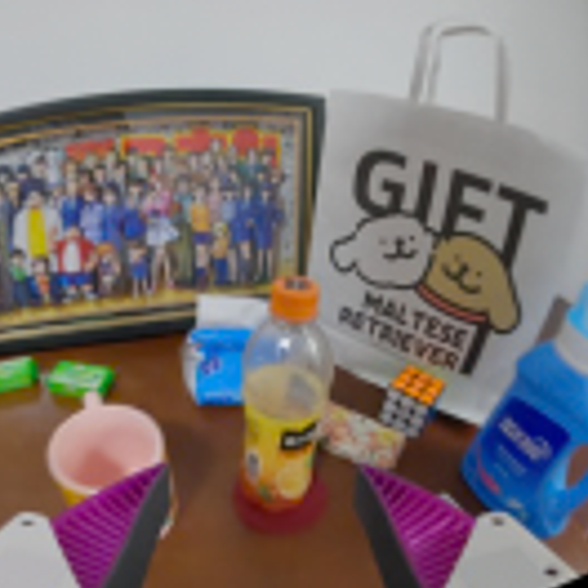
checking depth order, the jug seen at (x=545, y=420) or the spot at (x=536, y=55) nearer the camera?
The jug seen at (x=545, y=420).
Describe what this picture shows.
A gripper with purple ribbed fingers faces a brown table holding a pink mug, a drink bottle, a puzzle cube, a blue bottle, small packets, a framed picture of many cartoon characters and a white bag with two cartoon dogs.
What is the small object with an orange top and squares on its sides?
It is a puzzle cube, like a Rubik's cube.
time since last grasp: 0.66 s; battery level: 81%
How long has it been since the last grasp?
0.66 s
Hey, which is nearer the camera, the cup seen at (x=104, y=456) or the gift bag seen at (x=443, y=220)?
The cup.
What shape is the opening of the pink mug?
The opening of the mug is round.
